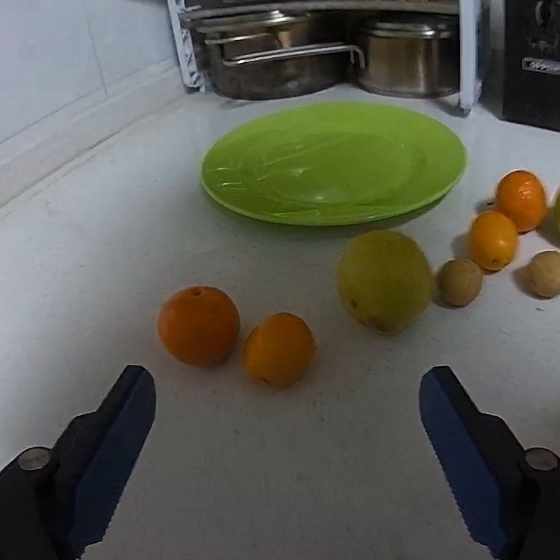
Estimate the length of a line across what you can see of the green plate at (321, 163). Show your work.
True span ≈ 21.7 cm
Opposite edges: (202, 164), (465, 164)
Span in the image = 465 - 202 = 263 px
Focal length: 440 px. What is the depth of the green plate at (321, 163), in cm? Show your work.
Distance = focal length × true span / span in the image = 440 × 21.7 / 263 = 36.3 cm
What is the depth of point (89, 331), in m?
0.253
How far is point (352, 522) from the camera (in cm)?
15.0
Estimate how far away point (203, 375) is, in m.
0.219
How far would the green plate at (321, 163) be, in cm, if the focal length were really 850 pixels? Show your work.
Distance = focal length × true span / span in the image = 850 × 21.7 / 263 = 70.1 cm
